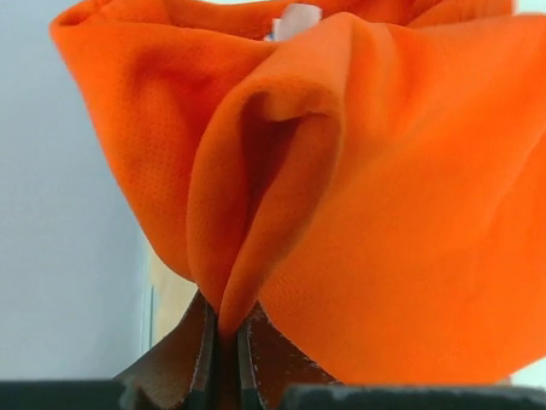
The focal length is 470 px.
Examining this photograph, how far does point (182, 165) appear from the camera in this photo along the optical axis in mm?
130

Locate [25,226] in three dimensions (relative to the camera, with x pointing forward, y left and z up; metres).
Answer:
(0.394, 0.215, -0.018)

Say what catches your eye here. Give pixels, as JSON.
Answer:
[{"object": "orange-red shirt", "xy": [376, 187]}]

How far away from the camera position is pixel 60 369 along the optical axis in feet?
1.395

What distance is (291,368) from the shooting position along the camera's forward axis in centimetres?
8.2

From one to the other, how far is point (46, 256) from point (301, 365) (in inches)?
15.42

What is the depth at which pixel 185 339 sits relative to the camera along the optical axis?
9.6 centimetres

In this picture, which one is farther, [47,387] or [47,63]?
[47,63]

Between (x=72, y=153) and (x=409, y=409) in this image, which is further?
(x=72, y=153)

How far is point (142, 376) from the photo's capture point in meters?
0.075

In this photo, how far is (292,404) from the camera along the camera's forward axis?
34mm

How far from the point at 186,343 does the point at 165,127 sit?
0.203 feet

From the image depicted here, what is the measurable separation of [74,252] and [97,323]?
0.266 feet

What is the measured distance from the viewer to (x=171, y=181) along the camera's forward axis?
129 mm

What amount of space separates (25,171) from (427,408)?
428 mm

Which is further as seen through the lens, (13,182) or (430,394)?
(13,182)

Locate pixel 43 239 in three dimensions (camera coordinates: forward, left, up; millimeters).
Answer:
(410, 207, -31)

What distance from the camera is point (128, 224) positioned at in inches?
20.13
